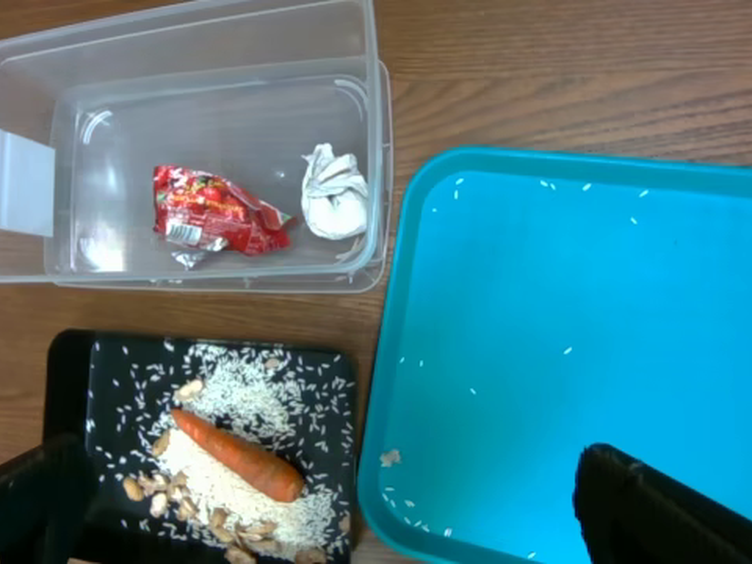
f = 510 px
How far should I advance the hand so its fingertips are level with the teal tray at (610, 303)? Round it.
about 10 inches
How far should I advance the hand so its fingertips are level with the black tray at (91, 361)? Round it.
about 12 inches
What lateral offset do the fingertips have to make up to be aligned with the black tray at (91, 361)? Round it.
9 inches left
Lateral shift needed to align the end effector with the teal tray at (610, 303)? Round it.
8 inches right
